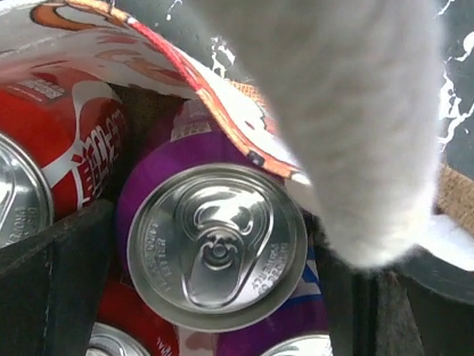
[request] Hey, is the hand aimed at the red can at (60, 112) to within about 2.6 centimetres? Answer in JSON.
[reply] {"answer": false}
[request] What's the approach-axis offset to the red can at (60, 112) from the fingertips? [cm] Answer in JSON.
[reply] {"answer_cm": 1.8}
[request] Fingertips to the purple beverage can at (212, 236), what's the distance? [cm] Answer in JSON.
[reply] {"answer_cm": 2.2}
